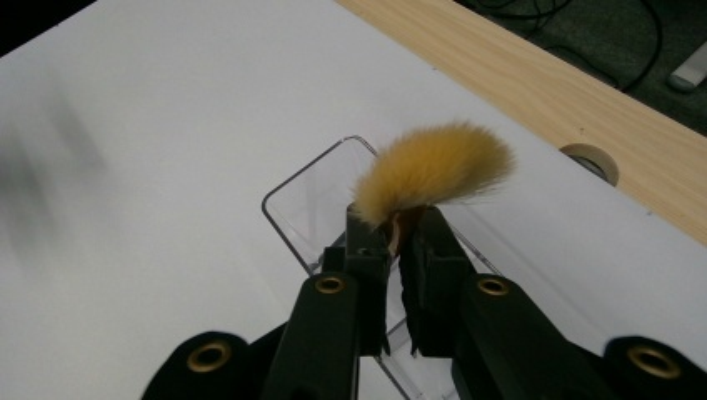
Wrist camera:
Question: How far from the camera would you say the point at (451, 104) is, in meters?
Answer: 0.31 meters

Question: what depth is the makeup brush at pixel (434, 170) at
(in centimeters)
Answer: 9 centimeters

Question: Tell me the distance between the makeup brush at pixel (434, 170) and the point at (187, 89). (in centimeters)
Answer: 36 centimeters

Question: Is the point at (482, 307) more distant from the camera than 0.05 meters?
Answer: Yes

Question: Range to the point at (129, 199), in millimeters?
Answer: 321 millimeters

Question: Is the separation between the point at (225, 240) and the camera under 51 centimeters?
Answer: Yes

